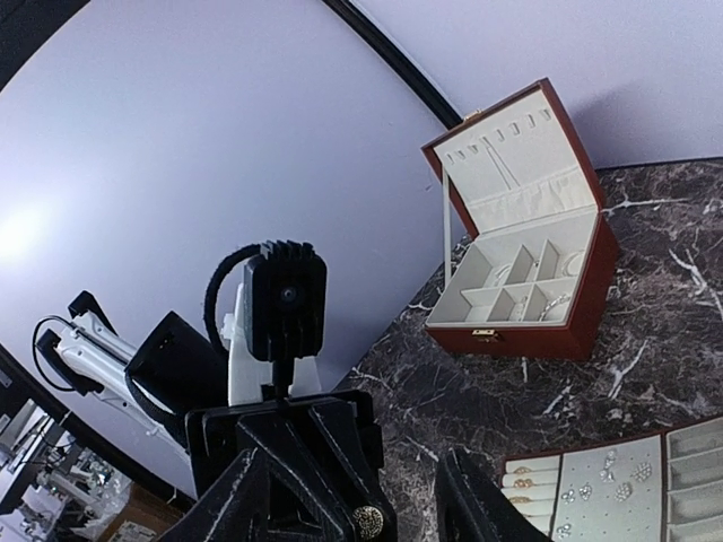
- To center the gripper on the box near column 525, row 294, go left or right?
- Hmm, right.
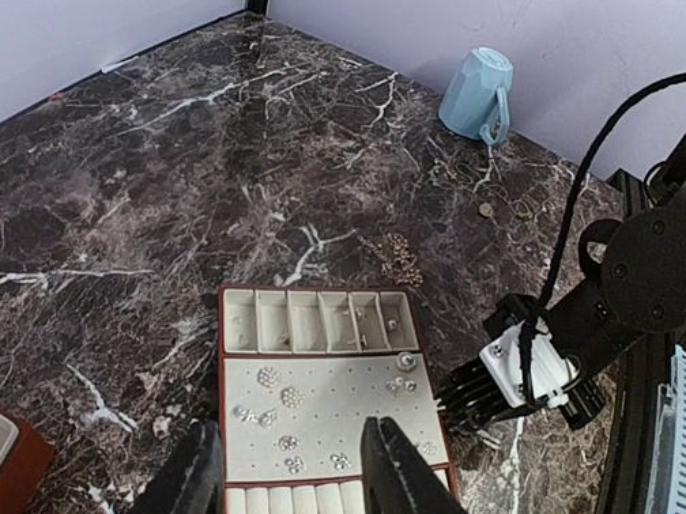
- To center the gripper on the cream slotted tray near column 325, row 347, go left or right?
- Hmm, right.
